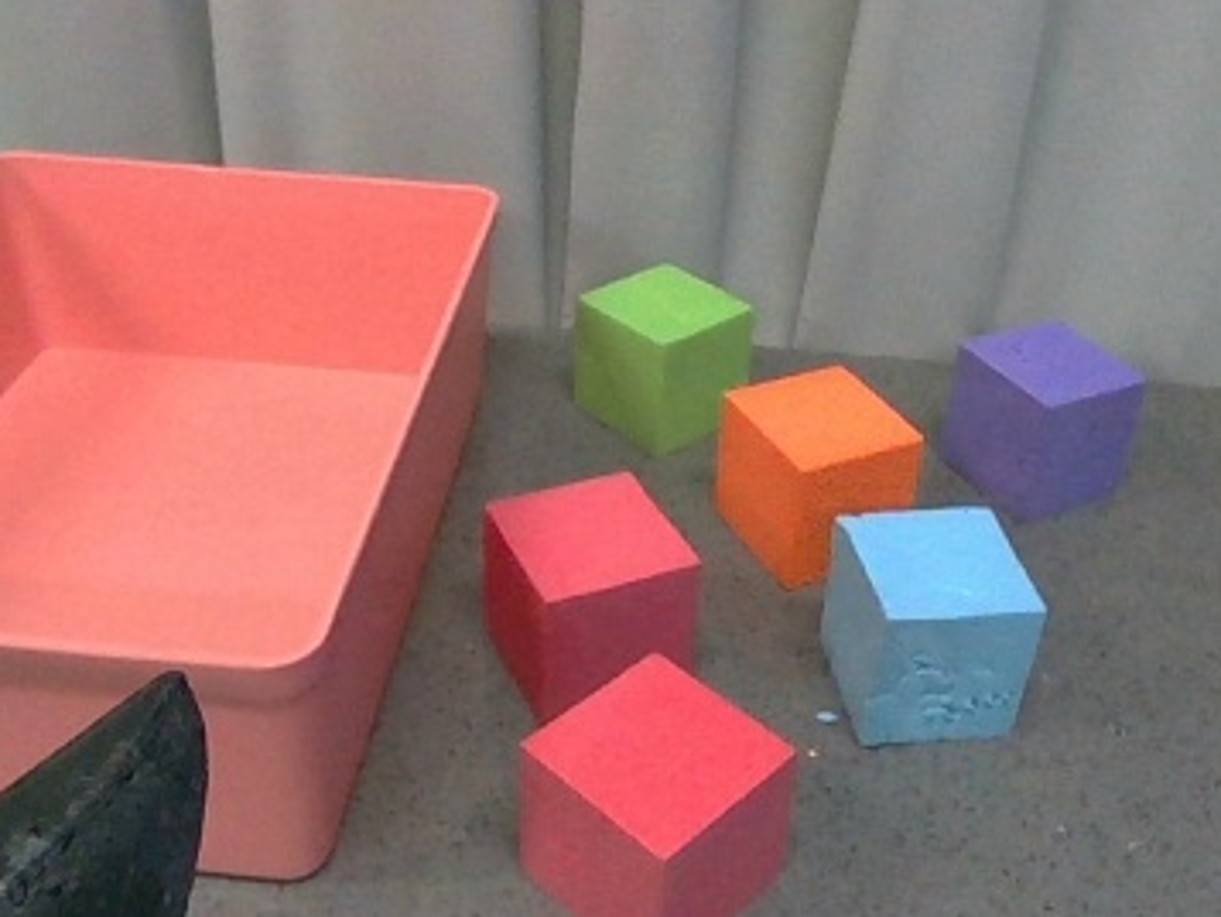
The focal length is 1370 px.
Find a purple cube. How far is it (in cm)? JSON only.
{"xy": [1044, 408], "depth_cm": 57.6}
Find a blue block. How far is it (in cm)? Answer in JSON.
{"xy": [931, 610], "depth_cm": 45.9}
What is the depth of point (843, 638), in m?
0.504
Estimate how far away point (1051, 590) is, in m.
0.572
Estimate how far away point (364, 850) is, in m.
0.436
